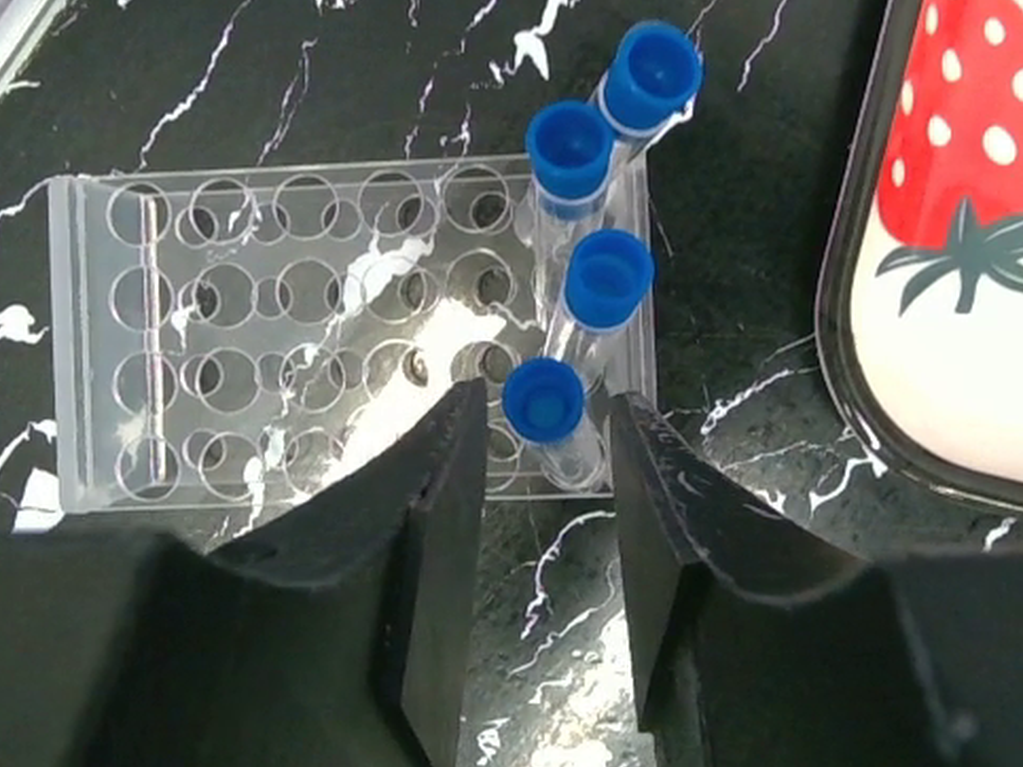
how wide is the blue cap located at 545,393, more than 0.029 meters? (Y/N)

N

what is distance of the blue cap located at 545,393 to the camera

Roughly 12.8 centimeters.

